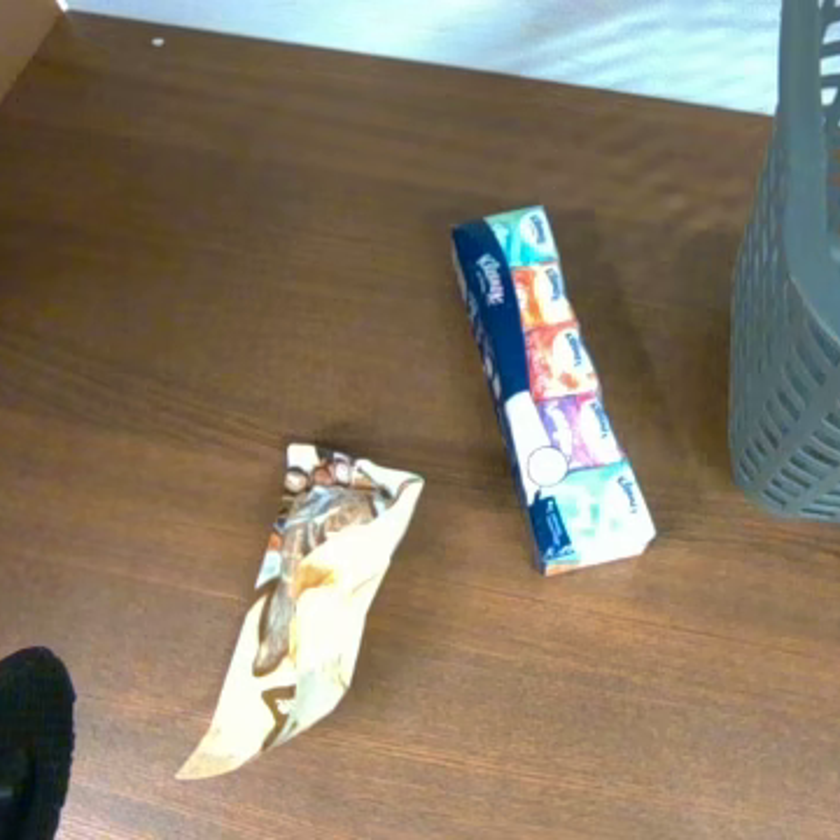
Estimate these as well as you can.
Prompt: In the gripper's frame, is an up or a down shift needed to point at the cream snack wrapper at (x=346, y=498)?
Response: Down

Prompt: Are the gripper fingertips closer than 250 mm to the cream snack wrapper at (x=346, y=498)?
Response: No

